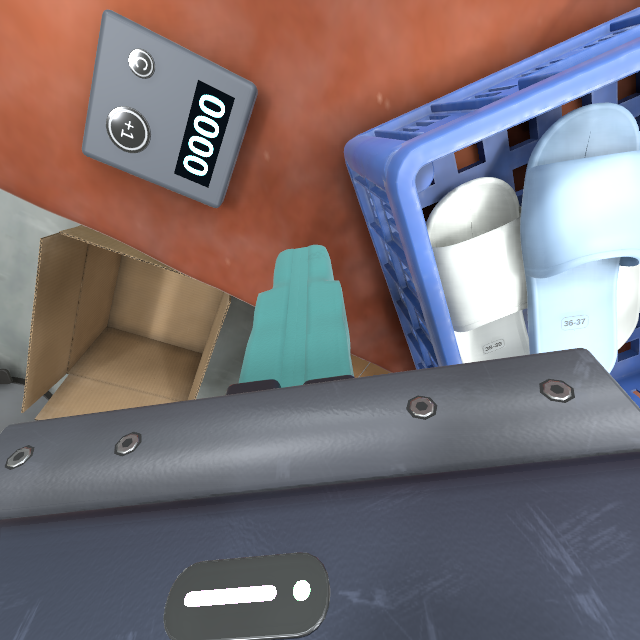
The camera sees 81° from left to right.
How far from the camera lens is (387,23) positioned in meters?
0.288

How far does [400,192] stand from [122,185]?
0.260m

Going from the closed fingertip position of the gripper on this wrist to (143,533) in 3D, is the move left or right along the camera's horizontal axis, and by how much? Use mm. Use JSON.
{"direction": "left", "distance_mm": 18}

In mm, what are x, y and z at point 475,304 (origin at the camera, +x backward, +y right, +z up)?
(-342, 144, 14)

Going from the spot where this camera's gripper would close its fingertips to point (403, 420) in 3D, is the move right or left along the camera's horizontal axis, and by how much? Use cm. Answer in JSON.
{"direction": "right", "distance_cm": 1.9}

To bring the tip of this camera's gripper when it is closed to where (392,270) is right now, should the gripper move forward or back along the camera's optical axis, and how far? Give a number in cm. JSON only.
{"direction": "forward", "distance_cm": 18.6}

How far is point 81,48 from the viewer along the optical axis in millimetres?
277

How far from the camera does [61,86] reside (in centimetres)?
28.6

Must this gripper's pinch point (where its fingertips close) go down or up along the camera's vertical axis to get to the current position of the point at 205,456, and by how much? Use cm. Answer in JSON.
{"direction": "down", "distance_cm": 4.3}

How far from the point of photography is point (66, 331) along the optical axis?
766 millimetres

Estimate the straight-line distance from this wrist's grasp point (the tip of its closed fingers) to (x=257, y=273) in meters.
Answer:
0.230

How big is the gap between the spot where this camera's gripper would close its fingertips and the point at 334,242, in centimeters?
22.2

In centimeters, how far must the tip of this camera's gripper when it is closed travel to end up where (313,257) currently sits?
1.7

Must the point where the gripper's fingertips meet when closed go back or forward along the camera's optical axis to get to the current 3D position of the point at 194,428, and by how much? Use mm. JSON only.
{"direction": "back", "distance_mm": 87}

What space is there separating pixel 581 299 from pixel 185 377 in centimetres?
90.9

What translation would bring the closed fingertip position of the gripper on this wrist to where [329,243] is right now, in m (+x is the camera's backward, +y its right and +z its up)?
(-0.214, 0.015, 0.055)

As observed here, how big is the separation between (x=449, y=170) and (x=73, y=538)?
1.176 feet

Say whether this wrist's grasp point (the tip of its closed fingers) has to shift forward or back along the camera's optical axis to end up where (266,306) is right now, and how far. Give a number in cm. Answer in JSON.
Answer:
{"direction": "back", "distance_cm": 3.7}

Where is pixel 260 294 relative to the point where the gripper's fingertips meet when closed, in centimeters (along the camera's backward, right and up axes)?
(3.0, -1.4, -1.3)

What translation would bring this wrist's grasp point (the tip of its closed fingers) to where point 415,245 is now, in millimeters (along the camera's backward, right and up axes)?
(-44, 56, 18)
